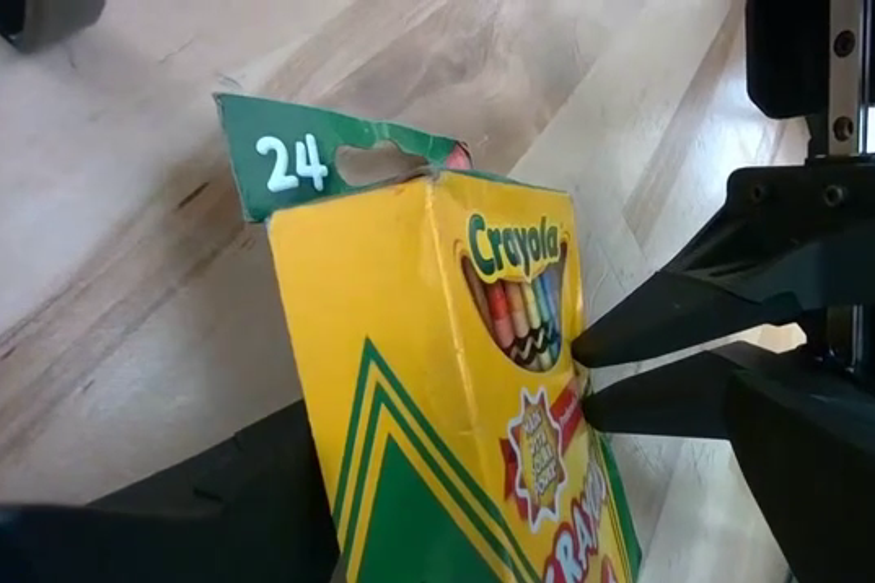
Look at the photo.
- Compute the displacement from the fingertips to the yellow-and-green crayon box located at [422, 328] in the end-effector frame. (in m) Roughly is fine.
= 0.02 left / 0.03 up / 0.03 back
